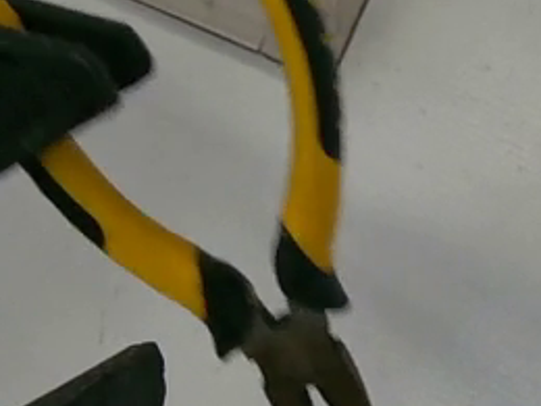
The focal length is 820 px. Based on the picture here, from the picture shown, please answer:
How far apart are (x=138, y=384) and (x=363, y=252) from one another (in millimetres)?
308

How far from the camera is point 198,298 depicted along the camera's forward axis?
0.20m

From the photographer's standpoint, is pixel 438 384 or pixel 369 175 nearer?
pixel 438 384

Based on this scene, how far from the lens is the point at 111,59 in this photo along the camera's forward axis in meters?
0.19

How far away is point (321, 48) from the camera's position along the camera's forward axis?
18.9cm

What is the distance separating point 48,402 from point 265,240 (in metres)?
0.36

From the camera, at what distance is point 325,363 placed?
0.21 metres

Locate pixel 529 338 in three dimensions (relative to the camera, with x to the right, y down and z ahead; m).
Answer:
(0.124, 0.065, 0.378)

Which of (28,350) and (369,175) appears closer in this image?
(369,175)

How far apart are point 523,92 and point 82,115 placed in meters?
0.28

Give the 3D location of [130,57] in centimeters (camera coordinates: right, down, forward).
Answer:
(-3.1, -3.3, 19.4)

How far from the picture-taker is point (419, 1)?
1.460 ft

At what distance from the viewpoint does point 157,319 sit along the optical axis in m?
0.52

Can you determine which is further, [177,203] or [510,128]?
[177,203]

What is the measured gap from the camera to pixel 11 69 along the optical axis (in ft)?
0.58

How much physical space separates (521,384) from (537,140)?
4.71 inches

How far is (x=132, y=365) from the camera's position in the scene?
14.0cm
